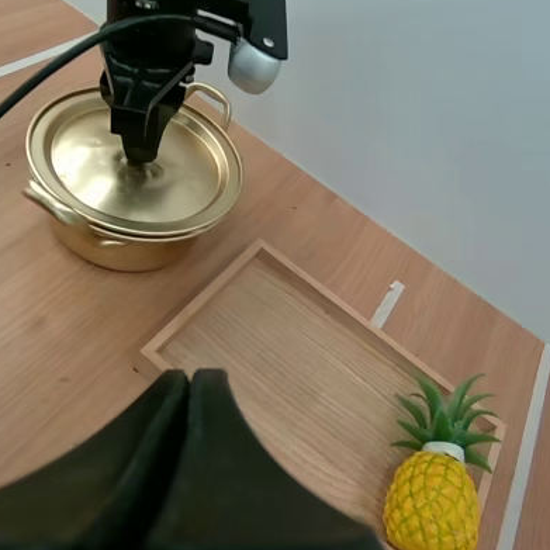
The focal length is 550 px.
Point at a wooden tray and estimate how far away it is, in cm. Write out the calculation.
Pixel: (318, 377)
Endpoints: (193, 301), (393, 439)
Size in the image = √((393 − 193)² + (439 − 301)²) = 243 px
Real size ≈ 18.9 cm
Distance from the camera = focal length × real size ÷ size in the image = 550 × 18.9 ÷ 243 = 42.8 cm
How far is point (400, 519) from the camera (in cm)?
34.4
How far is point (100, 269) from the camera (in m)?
0.442
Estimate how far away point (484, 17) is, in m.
0.432
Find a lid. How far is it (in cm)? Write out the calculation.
Pixel: (177, 194)
Endpoints: (26, 145), (239, 187)
Size in the image = √((239 − 26)² + (187 − 145)²) = 217 px
Real size ≈ 16.5 cm
Distance from the camera = focal length × real size ÷ size in the image = 550 × 16.5 ÷ 217 = 41.8 cm
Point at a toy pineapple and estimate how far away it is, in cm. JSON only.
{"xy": [431, 512], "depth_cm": 33.7}
